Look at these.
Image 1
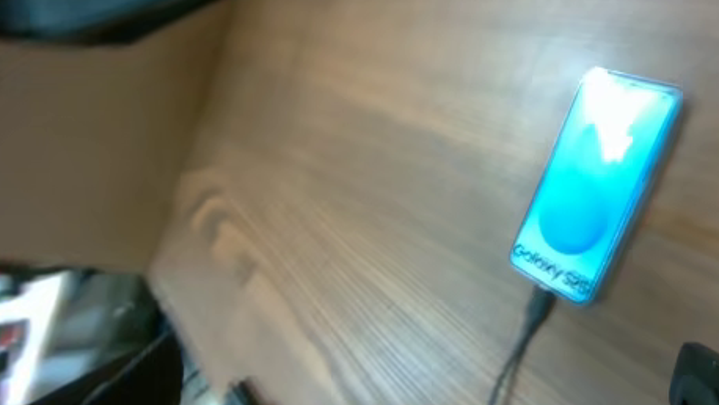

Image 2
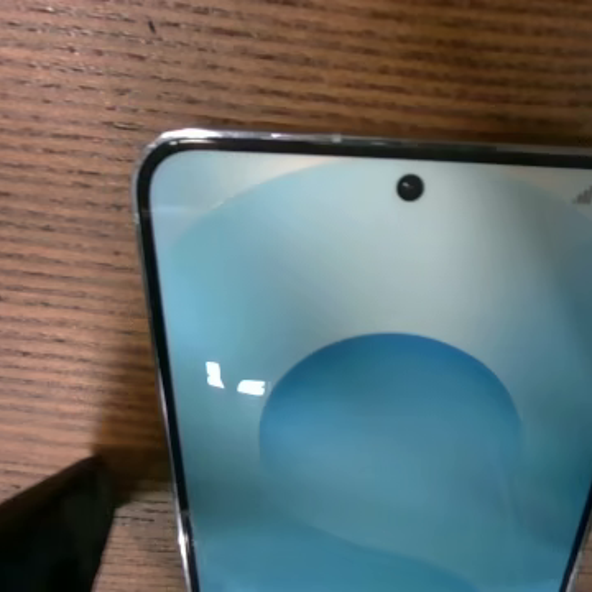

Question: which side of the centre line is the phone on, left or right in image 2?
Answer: right

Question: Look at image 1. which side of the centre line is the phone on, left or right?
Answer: right

